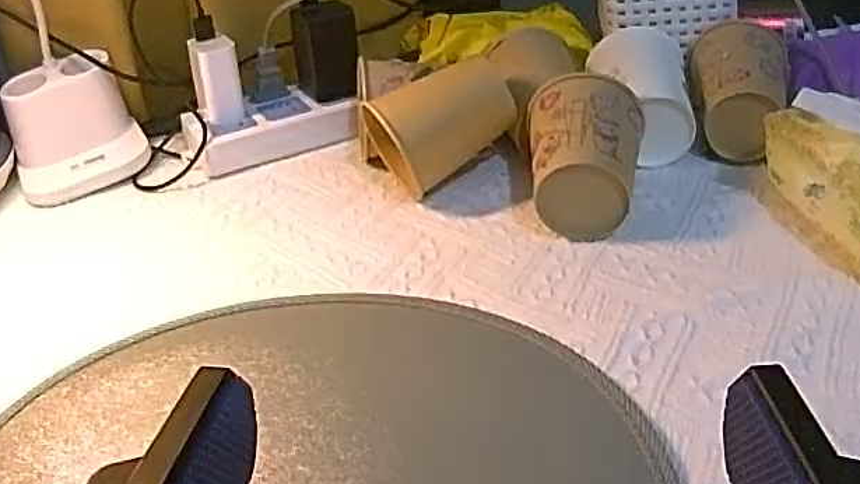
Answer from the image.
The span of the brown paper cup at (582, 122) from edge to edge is 0.060 m.
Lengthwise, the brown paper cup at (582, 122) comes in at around 0.097 m.
